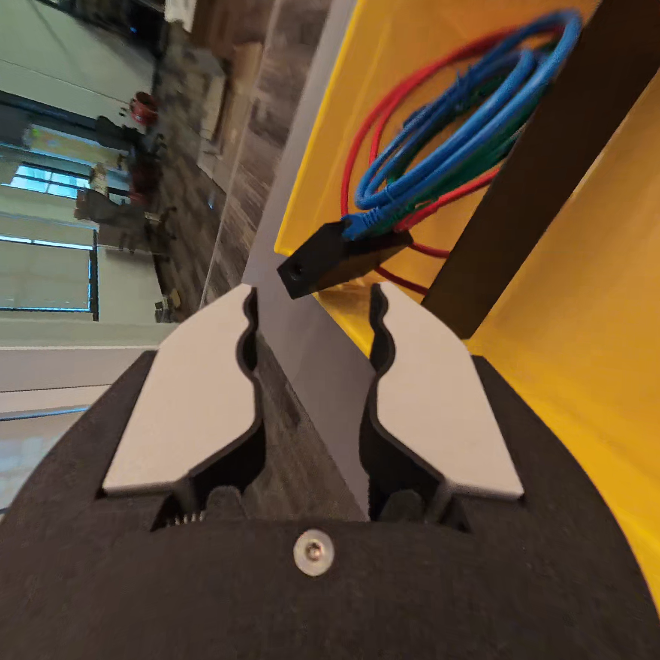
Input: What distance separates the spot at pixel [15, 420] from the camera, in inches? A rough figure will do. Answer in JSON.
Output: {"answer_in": 99}
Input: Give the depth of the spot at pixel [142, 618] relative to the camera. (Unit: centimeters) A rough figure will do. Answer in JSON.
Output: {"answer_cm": 4}
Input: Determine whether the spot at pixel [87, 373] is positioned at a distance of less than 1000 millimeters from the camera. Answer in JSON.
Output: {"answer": false}
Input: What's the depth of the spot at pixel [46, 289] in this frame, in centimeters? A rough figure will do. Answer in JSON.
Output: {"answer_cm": 372}
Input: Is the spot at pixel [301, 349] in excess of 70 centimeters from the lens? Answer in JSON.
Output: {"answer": false}
